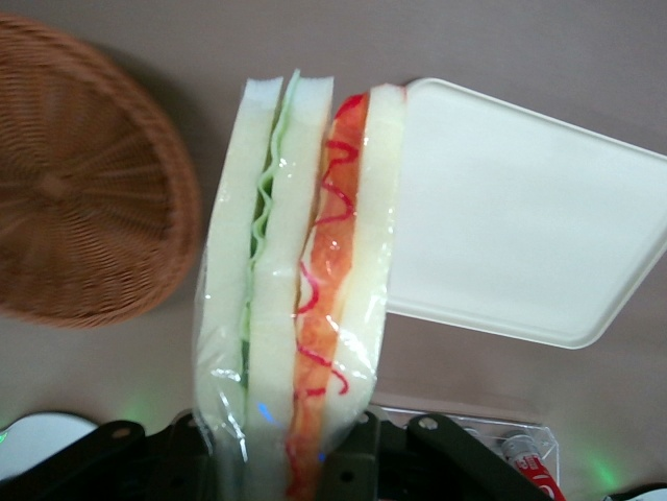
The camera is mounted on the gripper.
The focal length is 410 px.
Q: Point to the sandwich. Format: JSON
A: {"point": [300, 283]}
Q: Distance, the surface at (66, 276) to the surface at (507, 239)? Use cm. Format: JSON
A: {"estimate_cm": 50.3}
